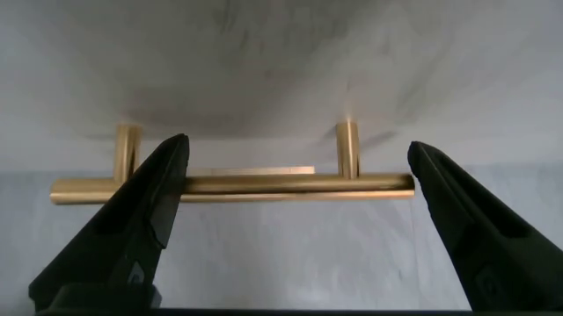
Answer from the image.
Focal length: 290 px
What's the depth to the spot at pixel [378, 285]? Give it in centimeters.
55.1 cm
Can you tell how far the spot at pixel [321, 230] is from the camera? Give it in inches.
21.7 in
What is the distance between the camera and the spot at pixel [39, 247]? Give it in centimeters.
50.4 cm
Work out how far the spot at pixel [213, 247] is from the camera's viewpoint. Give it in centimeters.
53.1 cm
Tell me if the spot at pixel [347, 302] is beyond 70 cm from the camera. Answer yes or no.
No
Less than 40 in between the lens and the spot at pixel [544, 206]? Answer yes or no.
Yes
